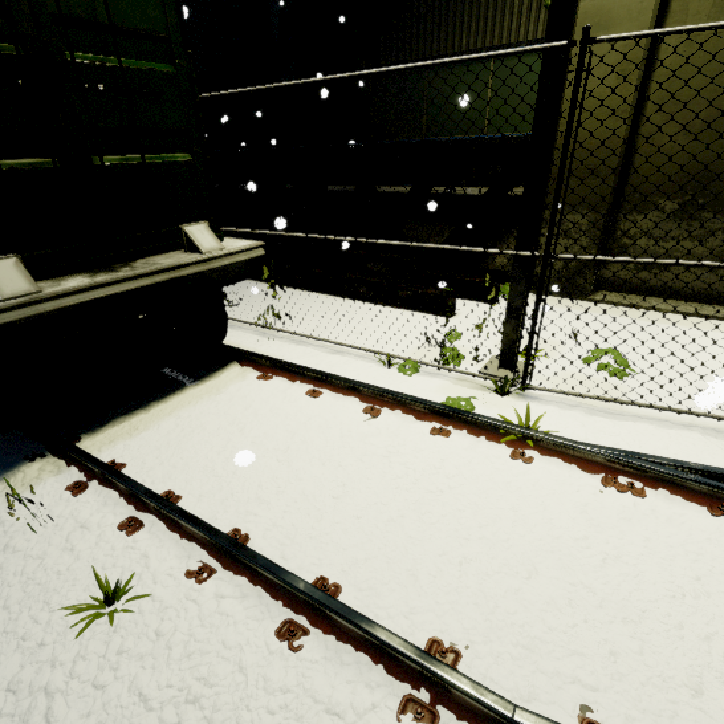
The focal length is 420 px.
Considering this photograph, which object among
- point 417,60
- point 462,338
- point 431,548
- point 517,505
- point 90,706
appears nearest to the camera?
point 90,706

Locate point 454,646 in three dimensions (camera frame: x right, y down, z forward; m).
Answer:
(0.47, 1.46, 2.13)

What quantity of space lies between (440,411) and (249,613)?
2279mm

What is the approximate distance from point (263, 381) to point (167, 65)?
307 cm

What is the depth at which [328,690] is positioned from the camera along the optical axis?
193cm

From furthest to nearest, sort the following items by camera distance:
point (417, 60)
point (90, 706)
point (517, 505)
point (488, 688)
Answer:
point (417, 60)
point (517, 505)
point (90, 706)
point (488, 688)

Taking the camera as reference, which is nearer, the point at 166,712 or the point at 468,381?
the point at 166,712

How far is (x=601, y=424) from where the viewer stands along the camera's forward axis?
3.90 metres

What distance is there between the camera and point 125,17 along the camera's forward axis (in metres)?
3.53

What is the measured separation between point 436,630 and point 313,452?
5.67ft

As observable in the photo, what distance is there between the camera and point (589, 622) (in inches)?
88.4

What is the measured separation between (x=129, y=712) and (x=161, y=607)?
0.49 meters

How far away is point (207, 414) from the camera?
417cm

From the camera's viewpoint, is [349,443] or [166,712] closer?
[166,712]

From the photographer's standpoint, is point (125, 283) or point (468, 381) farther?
point (468, 381)

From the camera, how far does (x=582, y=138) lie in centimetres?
667

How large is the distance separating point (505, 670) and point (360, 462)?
5.77ft

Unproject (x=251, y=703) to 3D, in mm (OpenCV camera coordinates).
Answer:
(-518, 1598, 1900)

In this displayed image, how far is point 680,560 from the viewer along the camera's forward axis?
2591mm

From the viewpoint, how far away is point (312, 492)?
314cm

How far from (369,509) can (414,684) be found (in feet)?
3.76

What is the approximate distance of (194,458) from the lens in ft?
11.6

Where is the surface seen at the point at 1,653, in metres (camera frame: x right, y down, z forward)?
(-1.97, 1.59, 2.20)
